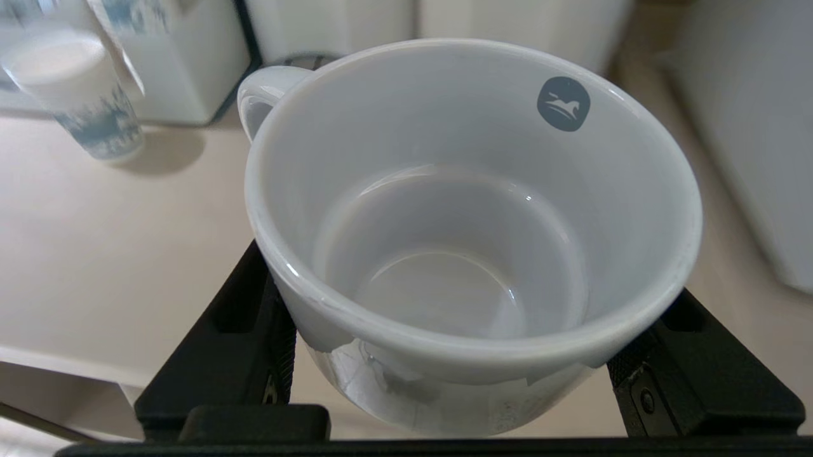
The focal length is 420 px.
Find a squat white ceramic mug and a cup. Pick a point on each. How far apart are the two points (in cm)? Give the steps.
Squat white ceramic mug: pixel (472, 197), depth ~ 13.6 cm
Cup: pixel (58, 64), depth ~ 36.0 cm
Gap across the image ~ 35.1 cm
Depth gap = 36.0 - 13.6 = 22.4 cm
Straight-line distance = sqrt(gap across the image**2 + depth gap**2) = sqrt(35.1**2 + 22.4**2) = 41.6 cm
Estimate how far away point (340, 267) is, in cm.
12.5
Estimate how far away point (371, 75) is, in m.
0.11
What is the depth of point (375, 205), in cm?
13.2
